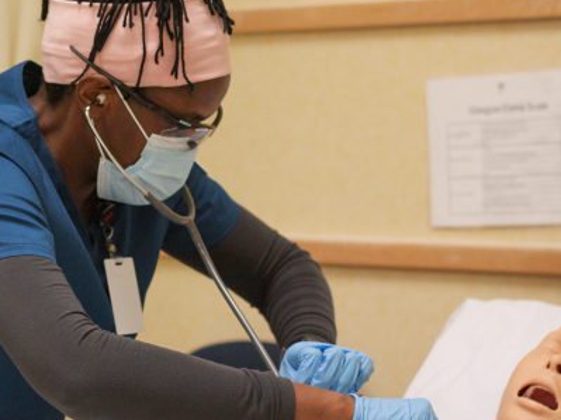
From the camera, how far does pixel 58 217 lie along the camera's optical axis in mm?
1241

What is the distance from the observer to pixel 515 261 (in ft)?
7.18

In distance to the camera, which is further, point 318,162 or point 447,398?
point 318,162

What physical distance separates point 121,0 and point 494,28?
117 centimetres

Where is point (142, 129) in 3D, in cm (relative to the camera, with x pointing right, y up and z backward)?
(-18, 10, -127)

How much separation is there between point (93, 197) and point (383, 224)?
3.45 feet

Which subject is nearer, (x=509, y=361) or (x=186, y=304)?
(x=509, y=361)

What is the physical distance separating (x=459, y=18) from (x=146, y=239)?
3.33 feet

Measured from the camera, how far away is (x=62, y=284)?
1.04m

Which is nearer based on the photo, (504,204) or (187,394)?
(187,394)

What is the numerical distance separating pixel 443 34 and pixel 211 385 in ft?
4.52

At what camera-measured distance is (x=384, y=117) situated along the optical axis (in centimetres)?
229

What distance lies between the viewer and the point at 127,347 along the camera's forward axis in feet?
3.38

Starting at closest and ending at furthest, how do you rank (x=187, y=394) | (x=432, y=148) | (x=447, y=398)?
(x=187, y=394), (x=447, y=398), (x=432, y=148)

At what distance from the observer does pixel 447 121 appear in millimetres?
2236

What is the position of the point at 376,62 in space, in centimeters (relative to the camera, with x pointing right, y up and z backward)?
(22, 33, -228)

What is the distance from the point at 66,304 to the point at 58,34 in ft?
1.29

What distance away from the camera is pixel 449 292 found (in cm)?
228

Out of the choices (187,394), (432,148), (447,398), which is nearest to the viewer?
(187,394)

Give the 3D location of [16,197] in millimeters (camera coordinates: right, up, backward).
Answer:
(-293, 14, -1090)

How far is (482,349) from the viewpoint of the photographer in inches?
77.8

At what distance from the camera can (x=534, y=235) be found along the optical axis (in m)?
2.20

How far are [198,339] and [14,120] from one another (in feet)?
4.47
